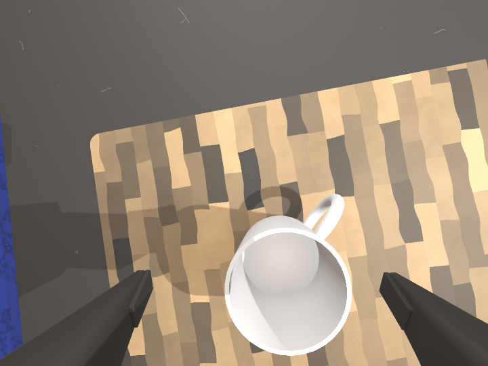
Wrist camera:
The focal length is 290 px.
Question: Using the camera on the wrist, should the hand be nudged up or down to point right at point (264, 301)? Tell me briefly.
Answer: Down, toward point (264, 301).

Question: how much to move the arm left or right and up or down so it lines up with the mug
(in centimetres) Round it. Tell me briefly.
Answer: About 4 centimeters to the right and 13 centimeters down.

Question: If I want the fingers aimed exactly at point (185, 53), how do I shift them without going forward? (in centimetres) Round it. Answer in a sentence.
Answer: Translate 7 centimeters to the left and 9 centimeters up.

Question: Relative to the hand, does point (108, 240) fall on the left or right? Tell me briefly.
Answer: Hmm, left.

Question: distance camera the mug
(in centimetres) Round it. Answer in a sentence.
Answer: Its depth is about 29 centimeters.

